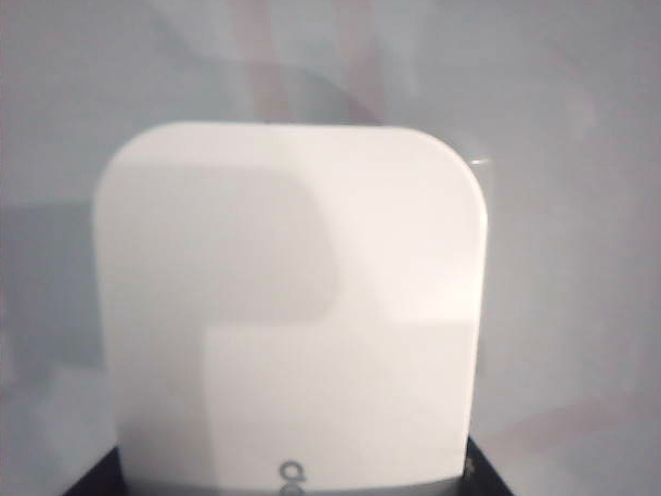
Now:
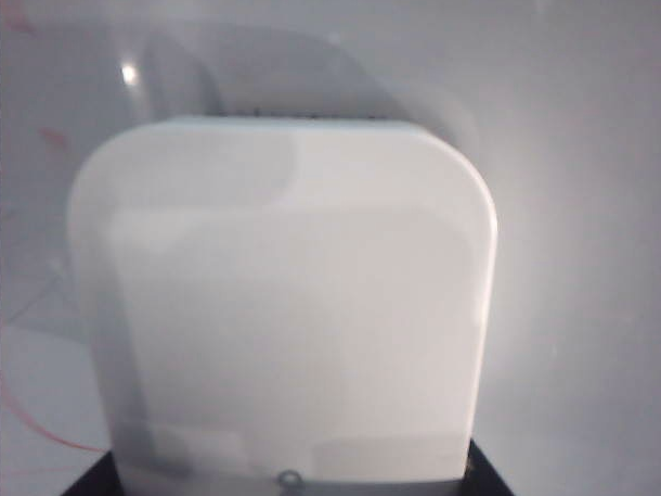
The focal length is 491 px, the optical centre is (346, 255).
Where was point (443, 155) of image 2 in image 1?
moved
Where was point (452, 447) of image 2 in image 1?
moved
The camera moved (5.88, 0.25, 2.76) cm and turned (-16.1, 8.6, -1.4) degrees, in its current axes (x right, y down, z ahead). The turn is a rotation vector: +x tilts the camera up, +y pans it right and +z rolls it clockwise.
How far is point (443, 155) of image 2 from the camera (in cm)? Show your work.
In image 1: it moved, so can't triangulate
Depth by eye: about 7.2 cm
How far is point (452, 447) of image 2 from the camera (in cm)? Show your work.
In image 1: it moved, so can't triangulate
Depth by eye: about 8.6 cm
